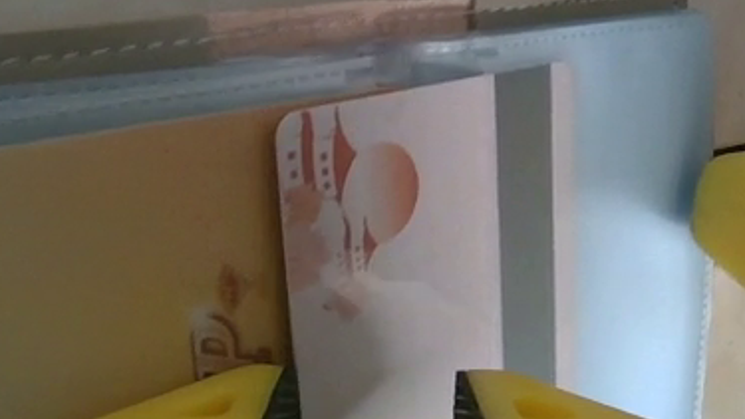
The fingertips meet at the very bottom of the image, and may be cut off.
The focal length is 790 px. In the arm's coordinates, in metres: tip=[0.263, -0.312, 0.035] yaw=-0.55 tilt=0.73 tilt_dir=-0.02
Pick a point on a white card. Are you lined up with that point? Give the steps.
White card: pixel (394, 253)
Where the gripper would land if lowered vertically: (343, 384)
Error right in the image ≈ 0.007 m
Error up in the image ≈ 0.016 m
Image right, in the arm's axes = (cos(yaw), sin(yaw)) = (cos(-0.55), sin(-0.55)) = (0.853, -0.523)
Image up, in the arm's axes = (-sin(yaw), cos(yaw)) = (0.523, 0.853)
Move = error right × image right + error up × image up = 0.007 × (0.853, -0.523) + 0.016 × (0.523, 0.853) = (0.014, 0.010) m
Target = tip + move = (0.263, -0.312) + (0.014, 0.010) = (0.277, -0.302) m
Length of the move = √(0.014² + 0.010²) = 0.017 m
Lined up (within 0.02 m)? 0.017 < 0.02, so yes
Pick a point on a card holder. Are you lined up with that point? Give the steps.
Card holder: pixel (632, 213)
Where the gripper would land if lowered vertically: (343, 384)
Error right in the image ≈ 0.059 m
Error up in the image ≈ 0.014 m
Image right, in the arm's axes = (cos(yaw), sin(yaw)) = (cos(-0.55), sin(-0.55)) = (0.853, -0.523)
Image up, in the arm's axes = (-sin(yaw), cos(yaw)) = (0.523, 0.853)
Move = error right × image right + error up × image up = 0.059 × (0.853, -0.523) + 0.014 × (0.523, 0.853) = (0.058, -0.019) m
Target = tip + move = (0.263, -0.312) + (0.058, -0.019) = (0.321, -0.331) m
Length of the move = √(0.058² + (-0.019)²) = 0.061 m
Lined up (within 0.02 m)? 0.061 ≥ 0.02, so no
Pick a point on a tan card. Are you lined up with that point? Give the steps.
Tan card: pixel (106, 273)
Where the gripper would land if lowered vertically: (343, 384)
Error right in the image ≈ -0.030 m
Error up in the image ≈ 0.019 m
Image right, in the arm's axes = (cos(yaw), sin(yaw)) = (cos(-0.55), sin(-0.55)) = (0.853, -0.523)
Image up, in the arm's axes = (-sin(yaw), cos(yaw)) = (0.523, 0.853)
Move = error right × image right + error up × image up = -0.030 × (0.853, -0.523) + 0.019 × (0.523, 0.853) = (-0.016, 0.032) m
Target = tip + move = (0.263, -0.312) + (-0.016, 0.032) = (0.247, -0.280) m
Length of the move = √((-0.016)² + 0.032²) = 0.036 m
Lined up (within 0.02 m)? 0.036 ≥ 0.02, so no
